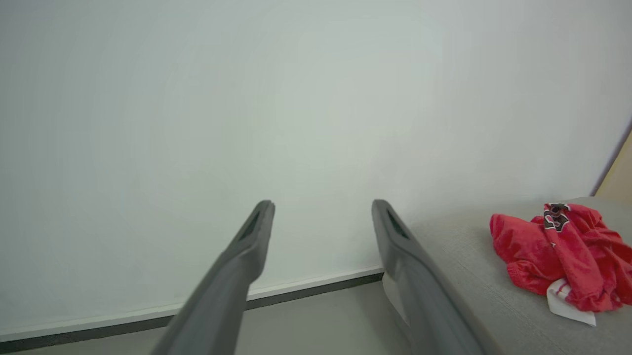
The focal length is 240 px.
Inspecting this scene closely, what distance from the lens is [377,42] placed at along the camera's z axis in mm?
508

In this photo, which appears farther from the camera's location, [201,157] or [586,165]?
[586,165]

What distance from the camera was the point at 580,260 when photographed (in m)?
0.361

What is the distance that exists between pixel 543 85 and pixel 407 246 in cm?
99.7

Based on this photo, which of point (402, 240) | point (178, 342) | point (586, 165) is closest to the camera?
point (178, 342)

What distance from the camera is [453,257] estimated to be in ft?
1.675

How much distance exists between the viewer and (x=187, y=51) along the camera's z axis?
40.3cm

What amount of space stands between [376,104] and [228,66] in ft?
1.082

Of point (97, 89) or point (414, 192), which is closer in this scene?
point (97, 89)

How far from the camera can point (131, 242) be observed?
1.638 feet

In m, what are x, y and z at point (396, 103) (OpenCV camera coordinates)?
(0.196, -0.203, 0.586)

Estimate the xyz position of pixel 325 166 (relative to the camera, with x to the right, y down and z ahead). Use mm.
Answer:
(22, -50, 588)

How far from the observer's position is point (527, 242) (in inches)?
16.50

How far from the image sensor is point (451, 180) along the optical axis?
0.772 metres

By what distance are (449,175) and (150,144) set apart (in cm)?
79.5

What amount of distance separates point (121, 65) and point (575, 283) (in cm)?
79.0

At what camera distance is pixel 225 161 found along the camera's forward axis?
1.645 feet
